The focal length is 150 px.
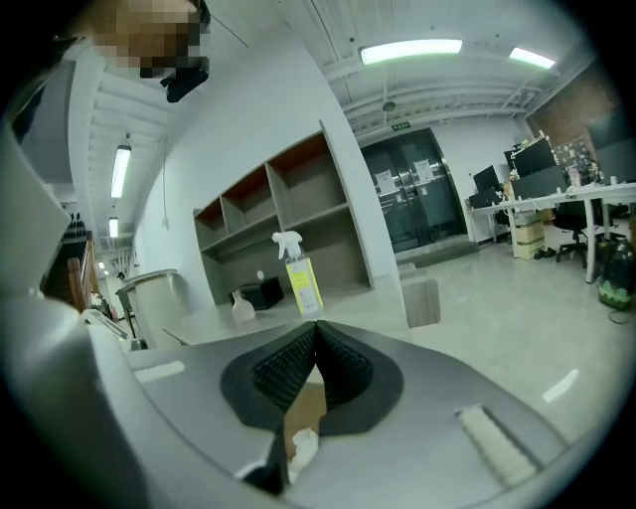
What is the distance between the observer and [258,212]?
2.343 feet

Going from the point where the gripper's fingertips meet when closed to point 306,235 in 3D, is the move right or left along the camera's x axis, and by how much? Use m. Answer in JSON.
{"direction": "left", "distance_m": 0.046}

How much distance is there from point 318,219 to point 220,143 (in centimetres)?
95.0

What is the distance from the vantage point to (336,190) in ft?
1.866

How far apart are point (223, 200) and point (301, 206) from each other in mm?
396

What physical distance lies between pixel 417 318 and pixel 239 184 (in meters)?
1.500

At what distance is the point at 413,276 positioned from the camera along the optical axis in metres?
1.281

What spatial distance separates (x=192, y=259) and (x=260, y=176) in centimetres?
98.6

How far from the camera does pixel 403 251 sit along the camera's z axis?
2.783m

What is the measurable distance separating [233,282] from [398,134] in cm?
389.9

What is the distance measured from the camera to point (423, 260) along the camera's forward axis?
2.590 meters

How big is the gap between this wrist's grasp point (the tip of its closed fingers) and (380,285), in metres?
0.407

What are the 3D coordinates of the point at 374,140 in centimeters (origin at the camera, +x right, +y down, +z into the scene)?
(117.1, -235.8, 265.3)

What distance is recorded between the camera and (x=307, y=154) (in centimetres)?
54.9

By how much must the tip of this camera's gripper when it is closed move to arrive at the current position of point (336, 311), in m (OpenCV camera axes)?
(0.052, 0.100, 0.262)

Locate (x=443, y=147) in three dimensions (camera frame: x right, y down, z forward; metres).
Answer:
(2.594, -2.170, 2.201)

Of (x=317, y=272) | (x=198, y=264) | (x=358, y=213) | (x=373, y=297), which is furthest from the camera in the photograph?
(x=198, y=264)

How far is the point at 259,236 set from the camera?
0.729 m

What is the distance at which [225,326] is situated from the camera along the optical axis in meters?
0.438

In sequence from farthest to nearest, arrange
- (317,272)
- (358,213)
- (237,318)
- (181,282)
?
(181,282), (317,272), (358,213), (237,318)

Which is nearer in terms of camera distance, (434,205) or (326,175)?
(326,175)

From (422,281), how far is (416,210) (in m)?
2.300

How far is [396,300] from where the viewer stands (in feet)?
1.091

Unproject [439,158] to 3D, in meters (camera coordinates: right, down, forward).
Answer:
(2.503, -1.935, 2.311)

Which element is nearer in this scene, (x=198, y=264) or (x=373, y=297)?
(x=373, y=297)

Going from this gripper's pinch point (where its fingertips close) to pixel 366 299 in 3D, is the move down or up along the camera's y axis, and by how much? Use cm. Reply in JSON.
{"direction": "down", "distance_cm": 7.8}

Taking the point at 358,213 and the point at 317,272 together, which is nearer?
the point at 358,213
